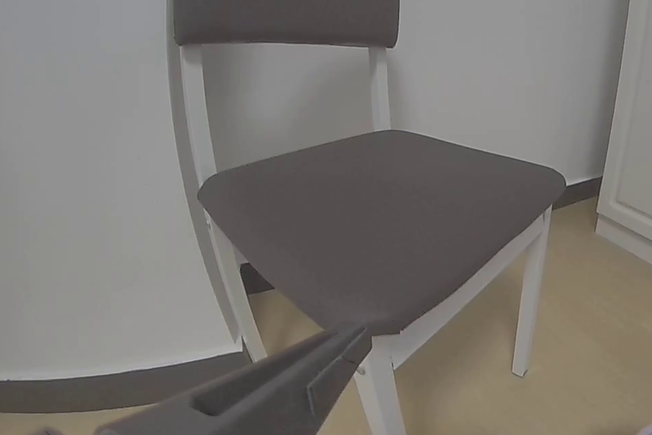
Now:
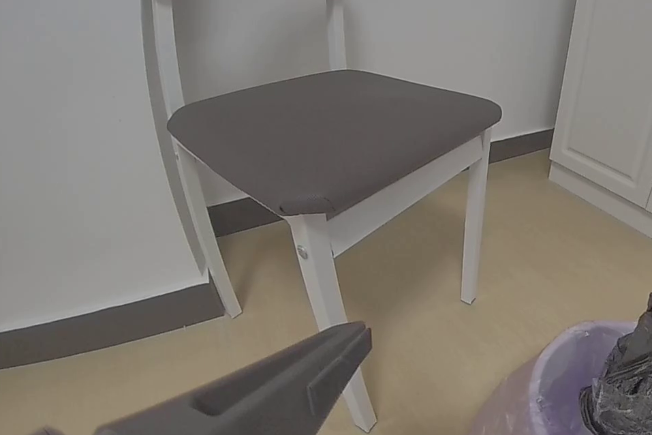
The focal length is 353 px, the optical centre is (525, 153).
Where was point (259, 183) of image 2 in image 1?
[309, 295]
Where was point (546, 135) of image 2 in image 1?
[591, 185]
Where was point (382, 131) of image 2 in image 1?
[442, 218]
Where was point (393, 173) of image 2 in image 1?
[461, 276]
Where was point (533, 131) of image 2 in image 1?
[578, 182]
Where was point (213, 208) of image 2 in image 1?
[245, 268]
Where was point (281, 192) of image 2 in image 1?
[336, 311]
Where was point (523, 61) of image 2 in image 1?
[567, 110]
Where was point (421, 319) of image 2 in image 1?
[470, 394]
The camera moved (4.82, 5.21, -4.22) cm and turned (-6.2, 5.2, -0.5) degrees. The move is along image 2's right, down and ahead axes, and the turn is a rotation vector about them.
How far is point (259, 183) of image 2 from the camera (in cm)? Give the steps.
Same point in image 1: (309, 295)
Lens distortion: too large to triangulate
Estimated depth ≈ 26.0 cm
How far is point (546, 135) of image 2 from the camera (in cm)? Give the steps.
Same point in image 1: (591, 185)
Lens distortion: small
Corrected for the turn = (591, 185) rotated by (6.2, -5.2, 0.5) degrees = (558, 147)
Shift in x = 558 - 546 = 12 px
Pixels from centre = 558 - 525 = 33 px
Depth = (focal length × move right - pixels from centre × move ahead) / shift = (353 × 4.82 - 33 × (-4.22)) / 12 = (1701.46 - (-139.26)) / 12 = 1840.72 / 12 = 153.4 cm
